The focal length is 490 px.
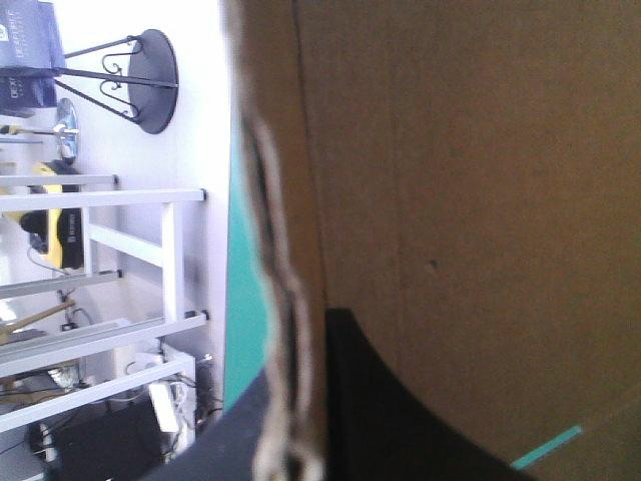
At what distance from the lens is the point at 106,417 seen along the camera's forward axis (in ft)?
7.97

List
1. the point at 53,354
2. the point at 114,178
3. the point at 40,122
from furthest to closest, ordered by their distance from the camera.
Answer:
the point at 40,122
the point at 114,178
the point at 53,354

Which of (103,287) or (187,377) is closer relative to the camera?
(187,377)

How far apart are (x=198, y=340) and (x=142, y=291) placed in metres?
0.69

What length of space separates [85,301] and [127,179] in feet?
4.37

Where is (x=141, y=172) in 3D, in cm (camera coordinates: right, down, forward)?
(-109.7, -27.0, 312.2)

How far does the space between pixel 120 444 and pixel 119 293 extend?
4.113 ft

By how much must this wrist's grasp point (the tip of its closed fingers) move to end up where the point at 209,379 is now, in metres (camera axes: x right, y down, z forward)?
(-0.571, 0.842, 2.536)

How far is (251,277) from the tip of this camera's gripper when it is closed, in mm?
522

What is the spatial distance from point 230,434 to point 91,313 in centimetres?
429.9

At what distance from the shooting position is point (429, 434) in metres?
0.07

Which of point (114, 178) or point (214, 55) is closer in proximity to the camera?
point (214, 55)

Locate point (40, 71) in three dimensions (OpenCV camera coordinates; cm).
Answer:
(-123.9, -64.9, 224.9)

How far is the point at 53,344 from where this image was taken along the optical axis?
7.767 ft

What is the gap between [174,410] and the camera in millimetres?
2629

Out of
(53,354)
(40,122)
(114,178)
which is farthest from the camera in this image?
(40,122)

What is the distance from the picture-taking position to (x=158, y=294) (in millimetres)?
3015

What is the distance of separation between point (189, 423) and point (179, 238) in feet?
3.28

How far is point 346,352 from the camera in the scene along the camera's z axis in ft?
0.31

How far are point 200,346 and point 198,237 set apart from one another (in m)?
0.60

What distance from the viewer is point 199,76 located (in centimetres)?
250.7

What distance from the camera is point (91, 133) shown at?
12.129ft

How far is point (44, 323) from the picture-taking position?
4445mm

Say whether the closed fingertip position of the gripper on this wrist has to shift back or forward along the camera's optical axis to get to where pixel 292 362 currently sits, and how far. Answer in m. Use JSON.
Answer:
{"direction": "back", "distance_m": 0.029}

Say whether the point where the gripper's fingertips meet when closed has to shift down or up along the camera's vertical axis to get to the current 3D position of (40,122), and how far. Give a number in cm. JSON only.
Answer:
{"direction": "up", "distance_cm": 89.7}

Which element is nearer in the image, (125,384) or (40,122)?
(125,384)

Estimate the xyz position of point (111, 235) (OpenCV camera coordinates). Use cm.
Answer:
(-135.0, 13.3, 328.4)
